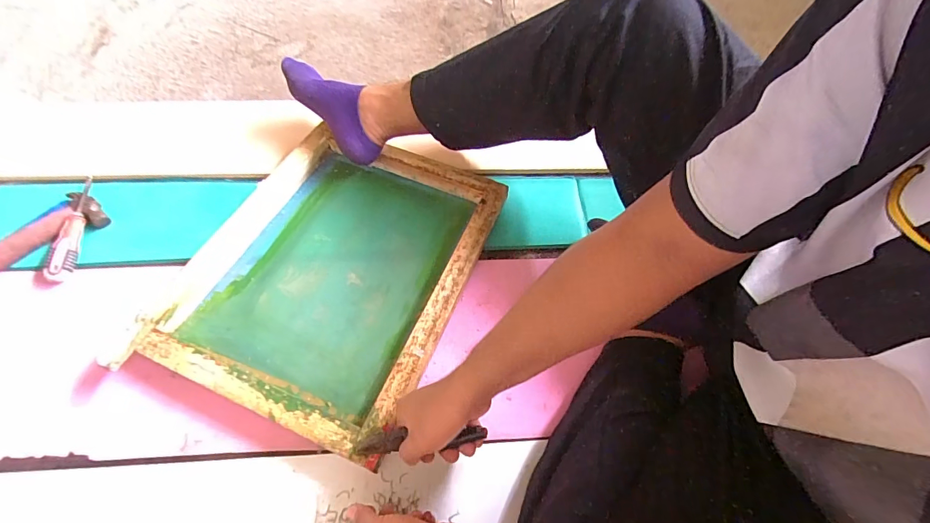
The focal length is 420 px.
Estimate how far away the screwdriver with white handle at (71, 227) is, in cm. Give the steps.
Edge pixels: (91, 176), (53, 283)
True size ≈ 17.4 cm
Size in the image = √((91 − 53)² + (283 − 176)²) = 114 px
Depth = focal length × true size / size in the image = 420 × 17.4 / 114 = 64.1 cm
